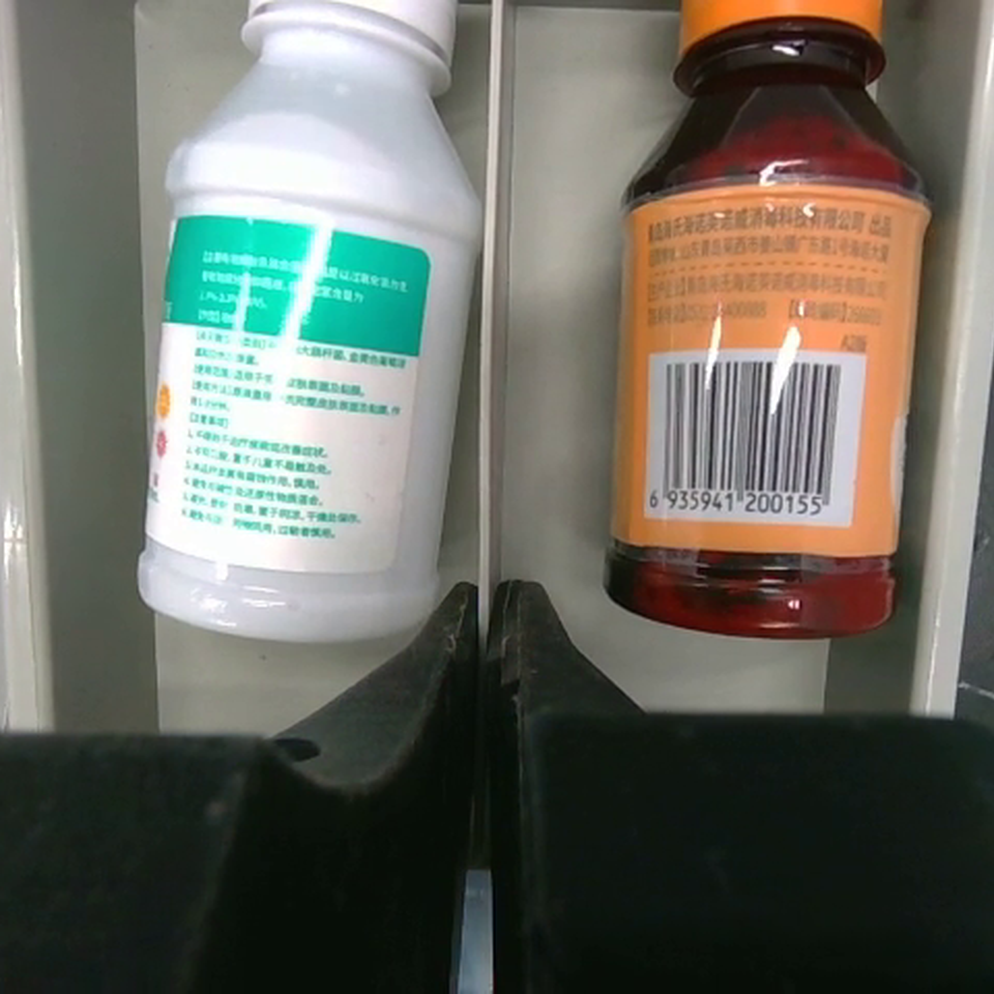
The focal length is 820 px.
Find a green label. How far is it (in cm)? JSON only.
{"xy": [288, 270], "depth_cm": 11.0}
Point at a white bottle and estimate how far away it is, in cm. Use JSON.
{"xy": [324, 243], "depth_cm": 11.0}
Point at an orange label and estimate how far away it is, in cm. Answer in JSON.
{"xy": [771, 295], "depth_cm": 11.3}
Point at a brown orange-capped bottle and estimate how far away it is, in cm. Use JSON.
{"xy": [775, 212], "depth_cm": 11.3}
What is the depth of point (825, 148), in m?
0.11
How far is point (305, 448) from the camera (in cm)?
11.2
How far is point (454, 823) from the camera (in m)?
0.10
